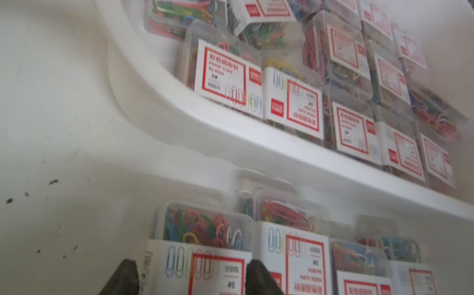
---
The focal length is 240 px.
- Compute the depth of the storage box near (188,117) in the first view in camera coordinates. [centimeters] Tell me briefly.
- 7.3cm or so.
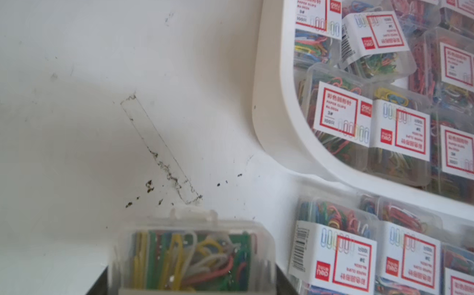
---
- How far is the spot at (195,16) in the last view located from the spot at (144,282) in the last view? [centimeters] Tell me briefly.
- Roughly 18.8cm in a straight line.
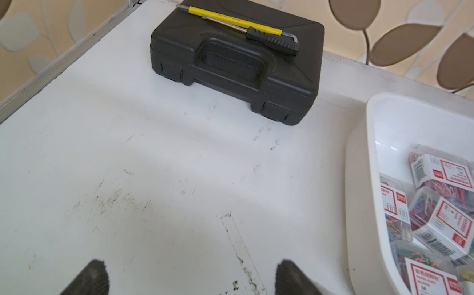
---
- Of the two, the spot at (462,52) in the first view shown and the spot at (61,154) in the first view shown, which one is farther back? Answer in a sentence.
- The spot at (462,52) in the first view shown lies farther out.
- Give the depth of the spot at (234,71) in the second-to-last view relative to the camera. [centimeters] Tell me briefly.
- Close to 19.7cm.
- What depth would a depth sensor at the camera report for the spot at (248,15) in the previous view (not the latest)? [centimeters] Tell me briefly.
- Around 21.1cm.
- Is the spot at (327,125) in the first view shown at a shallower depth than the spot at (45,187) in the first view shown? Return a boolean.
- false
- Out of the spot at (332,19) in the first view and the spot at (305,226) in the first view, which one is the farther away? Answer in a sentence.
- The spot at (332,19) in the first view is further.
